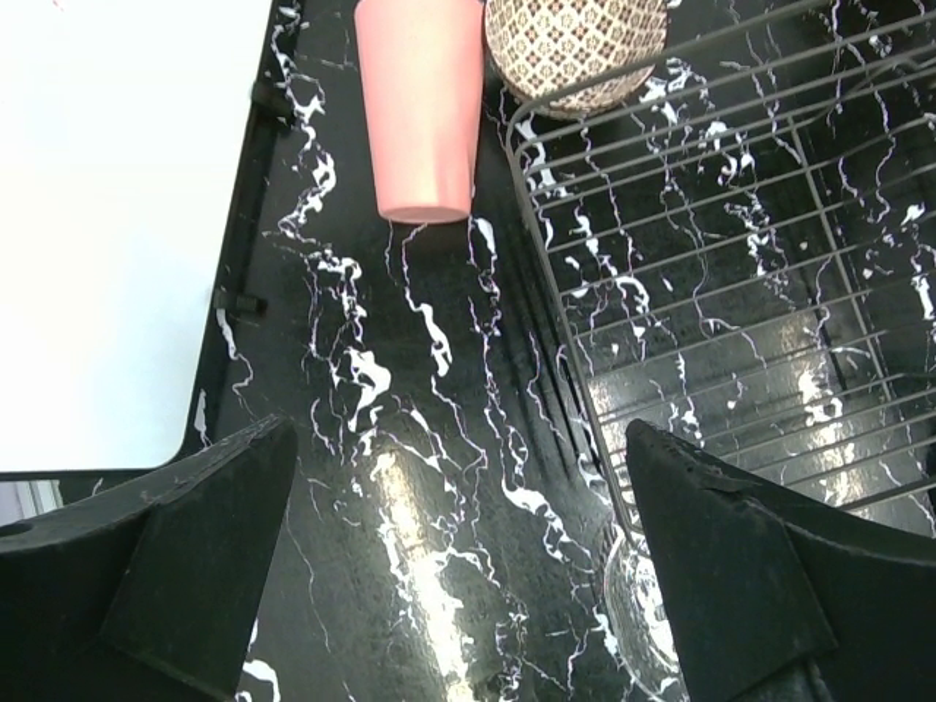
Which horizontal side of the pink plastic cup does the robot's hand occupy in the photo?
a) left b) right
b)
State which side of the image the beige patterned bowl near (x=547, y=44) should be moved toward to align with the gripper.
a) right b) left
b)
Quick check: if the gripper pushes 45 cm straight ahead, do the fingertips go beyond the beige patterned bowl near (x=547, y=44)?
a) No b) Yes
b)
